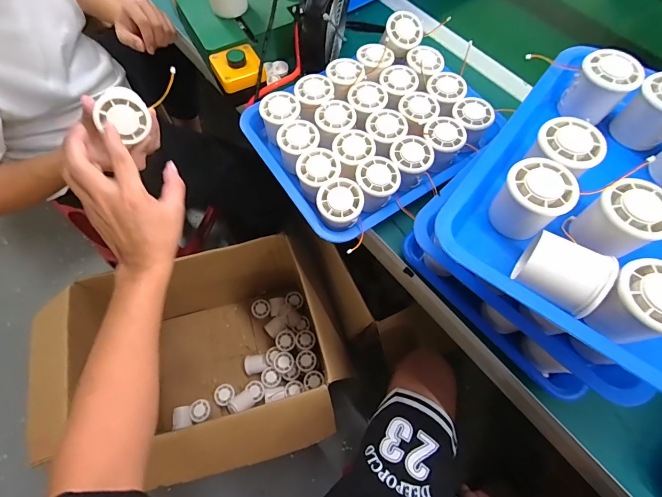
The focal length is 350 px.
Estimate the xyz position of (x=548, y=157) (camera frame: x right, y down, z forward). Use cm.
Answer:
(19.3, -8.1, 31.5)

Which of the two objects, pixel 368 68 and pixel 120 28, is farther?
pixel 120 28

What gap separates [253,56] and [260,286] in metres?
0.72

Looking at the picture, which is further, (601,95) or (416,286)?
(416,286)

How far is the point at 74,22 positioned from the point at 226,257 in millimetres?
647

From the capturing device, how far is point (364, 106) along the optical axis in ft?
1.62

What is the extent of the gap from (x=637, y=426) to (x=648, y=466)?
0.127ft

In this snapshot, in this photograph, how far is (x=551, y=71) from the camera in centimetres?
38.5

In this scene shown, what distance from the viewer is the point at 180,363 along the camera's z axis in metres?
1.03

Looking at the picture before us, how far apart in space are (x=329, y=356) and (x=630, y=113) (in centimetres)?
59.6

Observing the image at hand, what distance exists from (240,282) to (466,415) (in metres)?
0.80

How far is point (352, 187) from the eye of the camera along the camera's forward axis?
0.43m

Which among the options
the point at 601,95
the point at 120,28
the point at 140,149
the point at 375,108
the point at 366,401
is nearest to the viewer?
the point at 601,95

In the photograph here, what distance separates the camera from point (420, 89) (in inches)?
20.15

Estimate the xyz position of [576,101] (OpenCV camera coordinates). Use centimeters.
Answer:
(26.7, -16.0, 38.4)

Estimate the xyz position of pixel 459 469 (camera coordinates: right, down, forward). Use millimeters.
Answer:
(379, 655, 1047)

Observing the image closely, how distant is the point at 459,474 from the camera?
3.435 feet

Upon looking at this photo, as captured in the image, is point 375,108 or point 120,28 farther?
point 120,28

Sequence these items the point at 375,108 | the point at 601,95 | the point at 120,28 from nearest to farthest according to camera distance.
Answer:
the point at 601,95 → the point at 375,108 → the point at 120,28

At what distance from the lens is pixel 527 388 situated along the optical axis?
40.1cm

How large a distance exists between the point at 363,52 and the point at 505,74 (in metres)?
0.26

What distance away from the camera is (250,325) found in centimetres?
113.8

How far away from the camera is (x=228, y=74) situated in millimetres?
520
